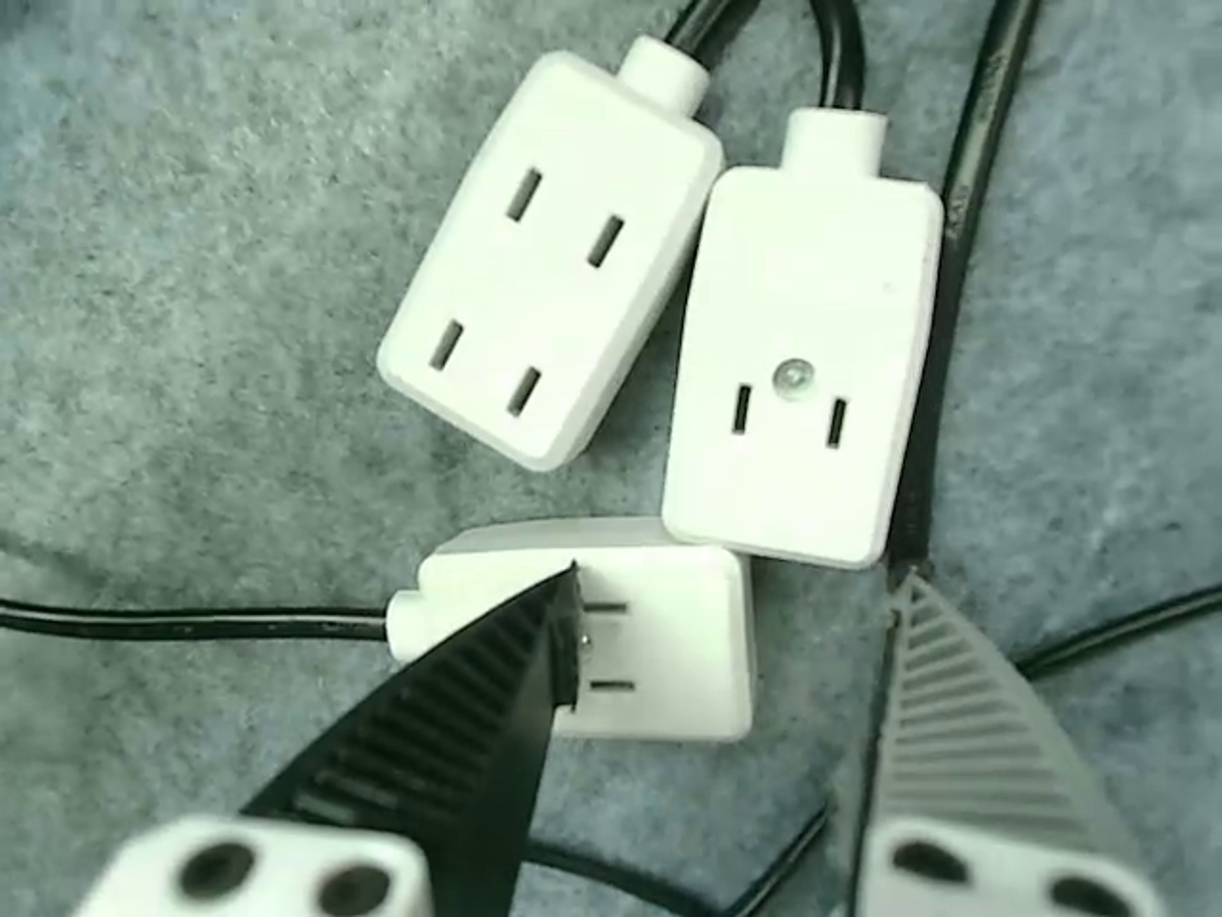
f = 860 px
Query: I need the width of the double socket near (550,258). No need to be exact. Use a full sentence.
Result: From the image, the width of the double socket near (550,258) is estimated at 0.03 m.
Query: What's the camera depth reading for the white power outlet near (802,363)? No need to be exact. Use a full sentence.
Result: Seen from the camera, the white power outlet near (802,363) lies at a depth of 0.11 m.
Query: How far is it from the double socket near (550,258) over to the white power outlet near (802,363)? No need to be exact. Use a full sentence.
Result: As the crow flies, the double socket near (550,258) to the white power outlet near (802,363) is 0.03 m.
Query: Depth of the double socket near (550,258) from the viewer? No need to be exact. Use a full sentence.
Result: By my estimate, the double socket near (550,258) is 0.10 m from the camera.
